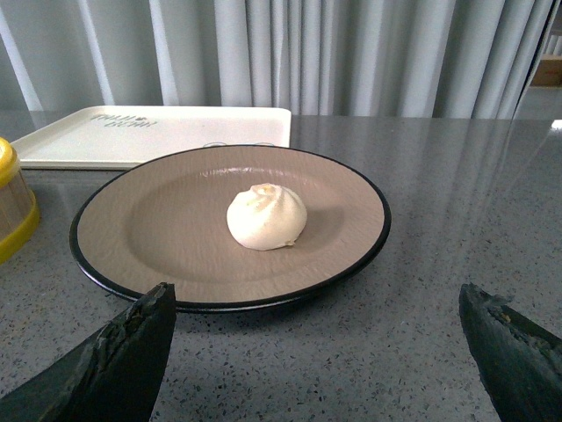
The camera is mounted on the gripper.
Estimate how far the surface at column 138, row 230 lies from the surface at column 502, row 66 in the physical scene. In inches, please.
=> about 25.1 inches
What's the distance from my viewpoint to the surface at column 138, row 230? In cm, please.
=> about 25.1 centimetres
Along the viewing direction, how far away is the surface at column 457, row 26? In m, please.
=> about 0.584 metres
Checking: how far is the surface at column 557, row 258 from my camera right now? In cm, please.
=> about 27.8 centimetres
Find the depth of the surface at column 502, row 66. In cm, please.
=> about 58.3 centimetres
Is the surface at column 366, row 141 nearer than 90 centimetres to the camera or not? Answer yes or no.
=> yes
